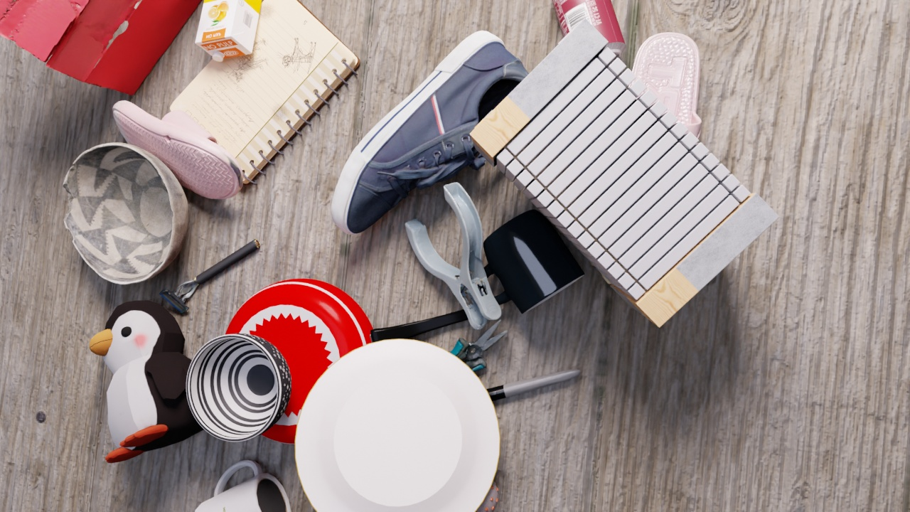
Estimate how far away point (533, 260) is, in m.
0.716
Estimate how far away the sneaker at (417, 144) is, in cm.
76.8
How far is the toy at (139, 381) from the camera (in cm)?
82.7
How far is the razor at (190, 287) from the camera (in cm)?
86.1
